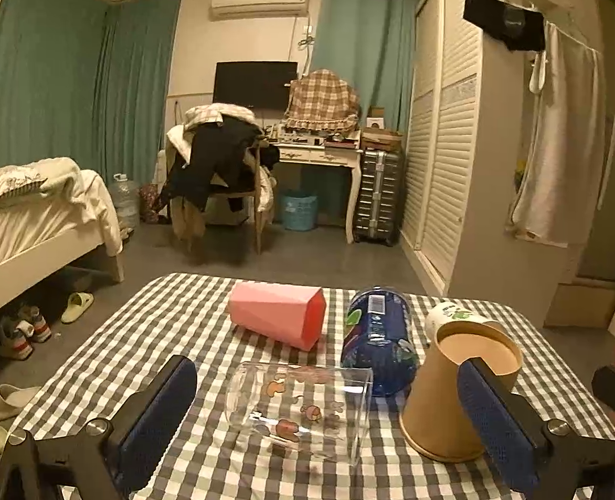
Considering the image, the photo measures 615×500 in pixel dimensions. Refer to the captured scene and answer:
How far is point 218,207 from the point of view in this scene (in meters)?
2.425

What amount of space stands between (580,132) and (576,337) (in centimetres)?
105.5

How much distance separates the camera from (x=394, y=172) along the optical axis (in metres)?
2.279

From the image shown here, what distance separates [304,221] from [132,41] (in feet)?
9.125

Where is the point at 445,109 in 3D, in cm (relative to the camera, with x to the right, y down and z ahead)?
(80.4, -84.6, 166.4)

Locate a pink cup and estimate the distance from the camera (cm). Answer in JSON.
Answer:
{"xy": [278, 315], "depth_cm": 32.1}

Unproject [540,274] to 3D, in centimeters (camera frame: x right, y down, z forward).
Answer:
(110.3, 10.1, 124.0)

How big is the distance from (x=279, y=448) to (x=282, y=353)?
0.127 metres

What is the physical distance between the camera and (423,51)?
2028 millimetres

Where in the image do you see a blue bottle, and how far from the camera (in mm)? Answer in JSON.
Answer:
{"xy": [379, 344], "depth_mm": 252}

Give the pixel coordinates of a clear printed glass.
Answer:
[301,407]

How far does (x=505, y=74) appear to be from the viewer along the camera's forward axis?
3.263 ft

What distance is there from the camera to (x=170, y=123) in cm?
281.9

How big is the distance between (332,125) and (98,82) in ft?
8.822

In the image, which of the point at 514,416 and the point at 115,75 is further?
the point at 115,75

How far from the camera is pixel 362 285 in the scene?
5.753 feet

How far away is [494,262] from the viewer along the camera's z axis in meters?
1.247

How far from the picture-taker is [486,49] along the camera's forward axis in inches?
38.30

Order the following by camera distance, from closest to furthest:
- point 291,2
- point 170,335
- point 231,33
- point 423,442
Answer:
point 423,442 < point 170,335 < point 291,2 < point 231,33

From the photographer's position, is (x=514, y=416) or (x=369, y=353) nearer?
(x=514, y=416)
